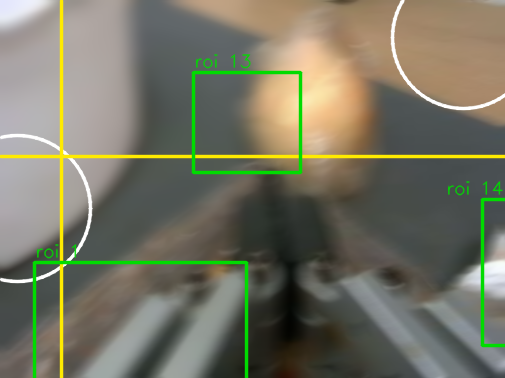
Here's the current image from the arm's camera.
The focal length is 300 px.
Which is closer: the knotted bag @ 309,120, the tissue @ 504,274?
The tissue.

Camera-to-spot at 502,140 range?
Around 8.7 inches.

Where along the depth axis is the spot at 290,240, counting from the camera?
Around 4.2 inches.

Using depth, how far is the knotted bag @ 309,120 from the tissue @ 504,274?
Around 3.9 inches.

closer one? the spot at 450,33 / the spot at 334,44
The spot at 334,44.

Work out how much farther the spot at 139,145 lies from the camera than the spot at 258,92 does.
Around 1.6 inches.

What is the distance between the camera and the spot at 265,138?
Around 7.1 inches.

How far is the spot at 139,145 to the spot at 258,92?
Around 4.0 inches.

